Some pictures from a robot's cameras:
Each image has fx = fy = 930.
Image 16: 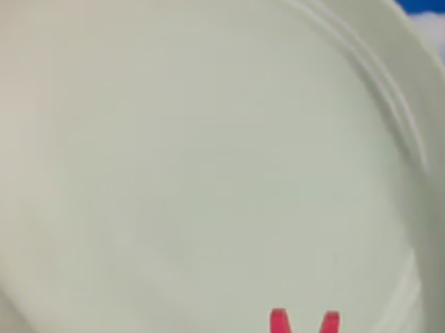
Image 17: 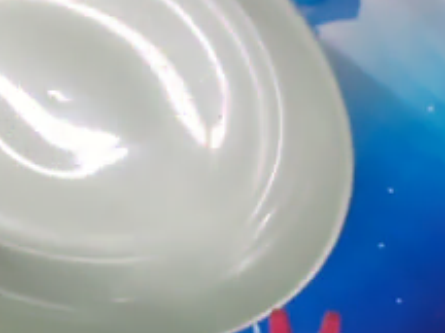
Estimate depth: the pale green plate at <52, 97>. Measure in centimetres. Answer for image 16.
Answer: About 30.6 cm.
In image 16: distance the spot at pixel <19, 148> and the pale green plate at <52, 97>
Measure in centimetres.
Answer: About 2.2 cm.
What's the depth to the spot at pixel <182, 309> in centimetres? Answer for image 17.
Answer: About 34.8 cm.
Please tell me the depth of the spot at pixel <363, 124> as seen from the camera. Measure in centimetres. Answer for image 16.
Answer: About 29.3 cm.
